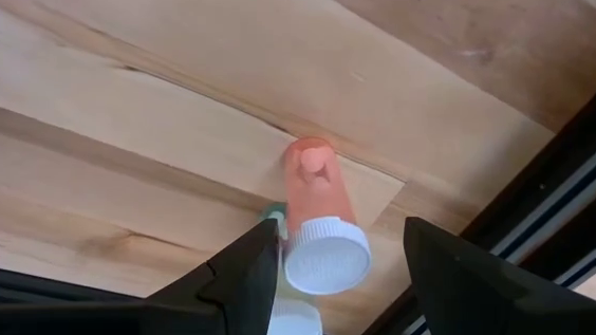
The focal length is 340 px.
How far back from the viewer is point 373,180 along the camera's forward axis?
0.528 ft

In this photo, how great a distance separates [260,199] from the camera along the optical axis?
16.2 centimetres

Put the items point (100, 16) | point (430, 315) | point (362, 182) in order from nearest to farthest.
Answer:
point (430, 315)
point (100, 16)
point (362, 182)

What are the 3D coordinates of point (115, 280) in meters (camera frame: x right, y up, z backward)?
(-0.098, -0.061, -0.186)

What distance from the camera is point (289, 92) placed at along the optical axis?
0.134 m

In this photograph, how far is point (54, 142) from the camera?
139mm

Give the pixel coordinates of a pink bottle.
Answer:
(318, 217)

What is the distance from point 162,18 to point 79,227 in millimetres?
108

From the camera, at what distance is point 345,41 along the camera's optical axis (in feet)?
0.404

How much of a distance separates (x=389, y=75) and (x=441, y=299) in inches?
3.34

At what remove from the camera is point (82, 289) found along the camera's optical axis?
7.36 inches

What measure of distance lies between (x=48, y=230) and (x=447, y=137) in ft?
0.619

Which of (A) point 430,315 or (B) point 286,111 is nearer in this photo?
(A) point 430,315

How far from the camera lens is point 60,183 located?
0.150 m

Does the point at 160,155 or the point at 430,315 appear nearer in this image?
the point at 430,315

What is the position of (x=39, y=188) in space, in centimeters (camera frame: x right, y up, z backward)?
(-11.1, -0.9, -15.1)

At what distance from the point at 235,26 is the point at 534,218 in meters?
0.160

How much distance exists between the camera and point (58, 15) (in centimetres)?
11.5
